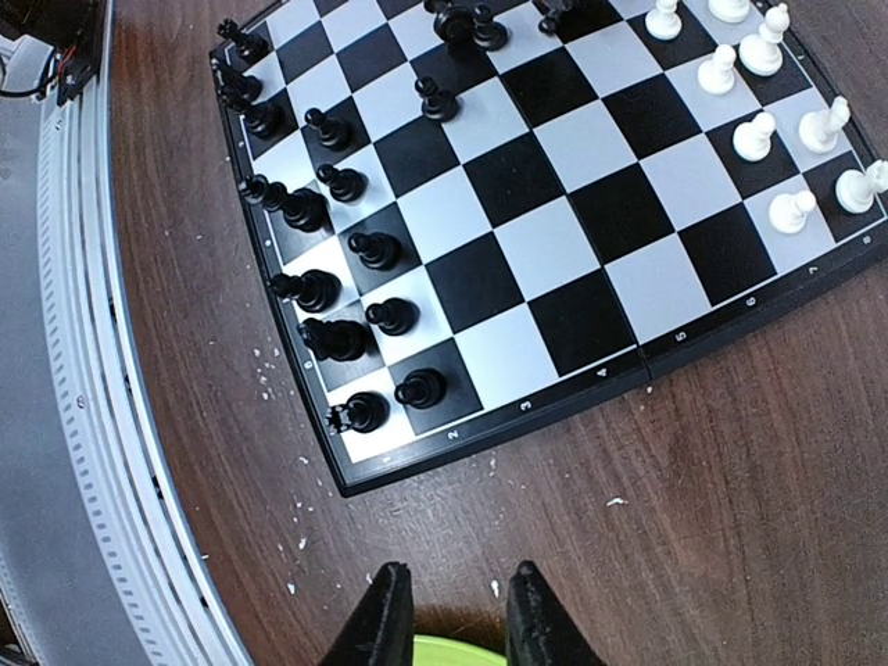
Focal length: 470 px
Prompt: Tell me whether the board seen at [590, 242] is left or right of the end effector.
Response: right

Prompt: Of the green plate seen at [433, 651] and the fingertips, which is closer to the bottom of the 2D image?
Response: The green plate seen at [433, 651].

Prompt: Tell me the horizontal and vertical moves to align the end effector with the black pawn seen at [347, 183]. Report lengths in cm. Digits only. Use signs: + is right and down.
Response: [-4.7, -6.7]

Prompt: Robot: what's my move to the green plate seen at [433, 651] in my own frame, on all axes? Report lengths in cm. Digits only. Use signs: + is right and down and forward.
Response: [-1.0, +13.1, +5.0]

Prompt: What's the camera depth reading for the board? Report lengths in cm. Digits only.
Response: 17.2

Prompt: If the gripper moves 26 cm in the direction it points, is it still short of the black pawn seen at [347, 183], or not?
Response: No.

